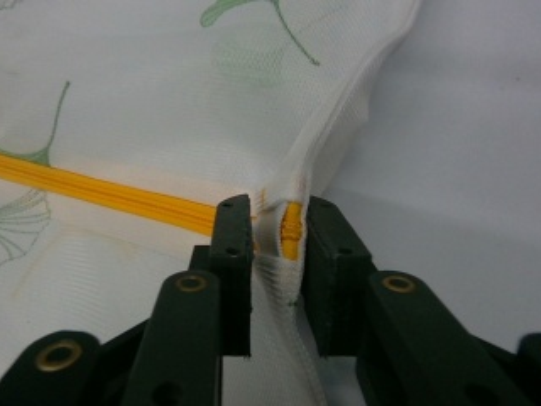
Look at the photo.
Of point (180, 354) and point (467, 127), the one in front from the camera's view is point (180, 354).
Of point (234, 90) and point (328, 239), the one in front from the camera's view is point (328, 239).
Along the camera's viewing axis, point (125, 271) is 117 mm out.
